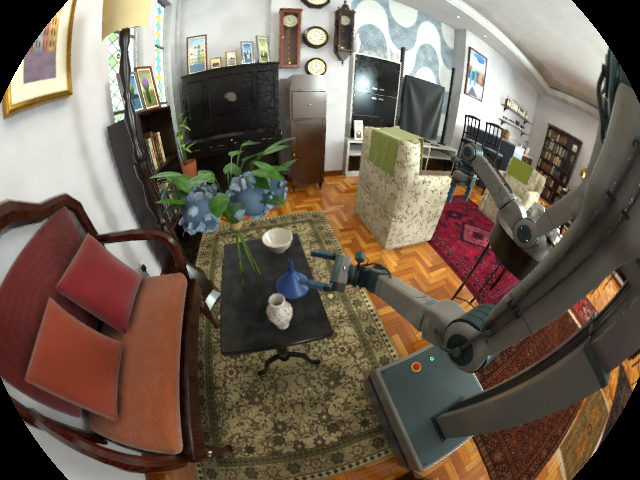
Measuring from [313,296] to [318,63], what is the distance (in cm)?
242.2

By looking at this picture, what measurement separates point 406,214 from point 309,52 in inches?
82.09

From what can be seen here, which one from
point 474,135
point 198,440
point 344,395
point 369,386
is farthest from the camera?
point 474,135

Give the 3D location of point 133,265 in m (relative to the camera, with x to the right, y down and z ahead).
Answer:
(-1.145, 0.157, 0.921)

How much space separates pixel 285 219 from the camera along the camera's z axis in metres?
1.961

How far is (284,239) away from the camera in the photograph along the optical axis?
33.90 inches

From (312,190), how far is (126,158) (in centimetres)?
197.9

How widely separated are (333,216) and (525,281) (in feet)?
6.241

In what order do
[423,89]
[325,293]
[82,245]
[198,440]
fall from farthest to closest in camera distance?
[423,89] > [325,293] > [82,245] > [198,440]

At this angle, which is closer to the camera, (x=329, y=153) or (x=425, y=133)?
(x=329, y=153)

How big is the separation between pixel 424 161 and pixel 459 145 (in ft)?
4.017

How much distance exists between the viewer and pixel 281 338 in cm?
55.0

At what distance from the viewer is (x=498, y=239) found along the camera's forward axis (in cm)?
69.3

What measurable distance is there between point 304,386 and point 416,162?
1.464m

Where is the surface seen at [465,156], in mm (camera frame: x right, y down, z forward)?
(546, -314, 611)

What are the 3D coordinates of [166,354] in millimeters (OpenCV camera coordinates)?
(-498, 371, 479)

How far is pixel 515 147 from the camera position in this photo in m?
2.100

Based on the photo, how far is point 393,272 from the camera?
4.852ft

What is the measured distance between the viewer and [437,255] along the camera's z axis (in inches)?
64.07

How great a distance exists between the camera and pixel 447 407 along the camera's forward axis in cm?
53.6

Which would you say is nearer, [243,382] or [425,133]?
[243,382]

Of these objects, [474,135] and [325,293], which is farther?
[474,135]

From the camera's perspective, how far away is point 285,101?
6.456ft
